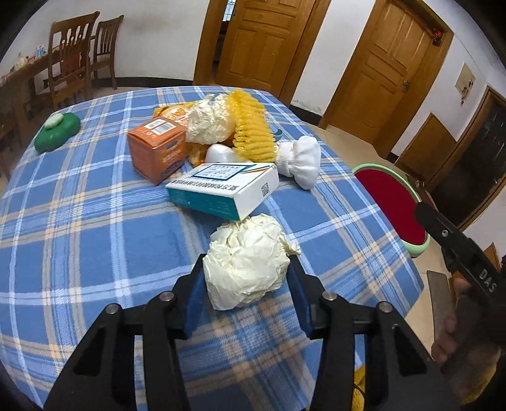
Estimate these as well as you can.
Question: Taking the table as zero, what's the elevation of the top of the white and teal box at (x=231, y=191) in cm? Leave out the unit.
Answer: 6.3

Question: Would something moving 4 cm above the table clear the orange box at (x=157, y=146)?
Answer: no

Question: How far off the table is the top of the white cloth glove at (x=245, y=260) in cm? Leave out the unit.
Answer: 5.5

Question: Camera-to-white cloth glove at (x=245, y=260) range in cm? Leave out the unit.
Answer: 9.9

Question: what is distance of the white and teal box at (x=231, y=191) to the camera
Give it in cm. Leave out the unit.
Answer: 11.4

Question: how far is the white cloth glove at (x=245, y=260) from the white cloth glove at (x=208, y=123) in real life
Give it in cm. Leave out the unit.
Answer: 14.2

